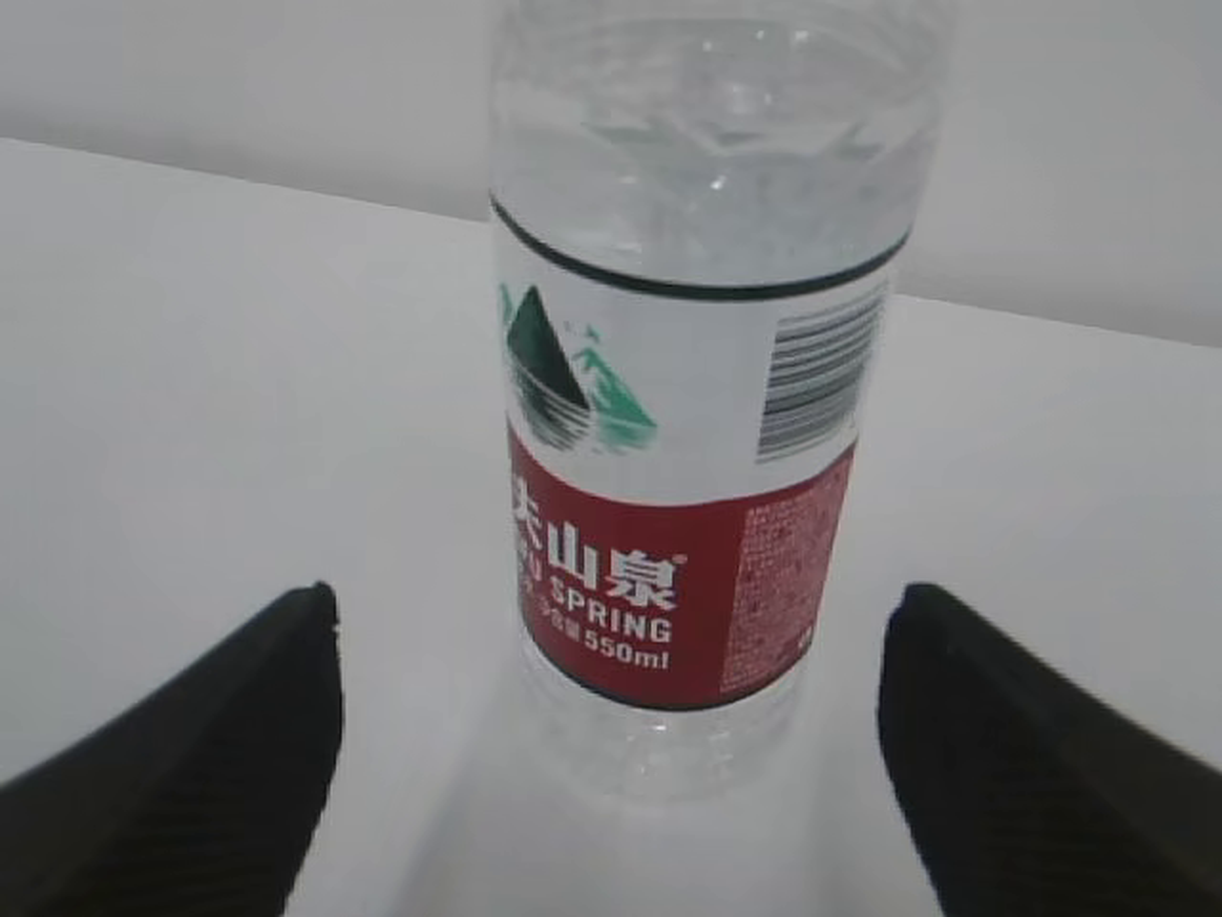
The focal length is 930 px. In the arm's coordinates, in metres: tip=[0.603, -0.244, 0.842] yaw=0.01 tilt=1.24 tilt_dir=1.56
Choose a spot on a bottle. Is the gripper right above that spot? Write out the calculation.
Bottle: at (688, 383)
Where the gripper would land: (583, 894)
Offset right in the picture ≈ 0.011 m
Offset up in the picture ≈ 0.027 m
Picture right, in the arm's axes = (cos(yaw), sin(yaw)) = (cos(0.01), sin(0.01)) = (1.000, 0.010)
Picture up, in the arm's axes = (-sin(yaw), cos(yaw)) = (-0.010, 1.000)
Move = offset right × picture right + offset up × picture up = 0.011 × (1.000, 0.010) + 0.027 × (-0.010, 1.000) = (0.011, 0.027) m
New position = tip + move = (0.603, -0.244) + (0.011, 0.027) = (0.614, -0.217) m
Length of the move = √(0.011² + 0.027²) = 0.029 m
Lined up (within 0.02 m)? 0.029 ≥ 0.02, so no
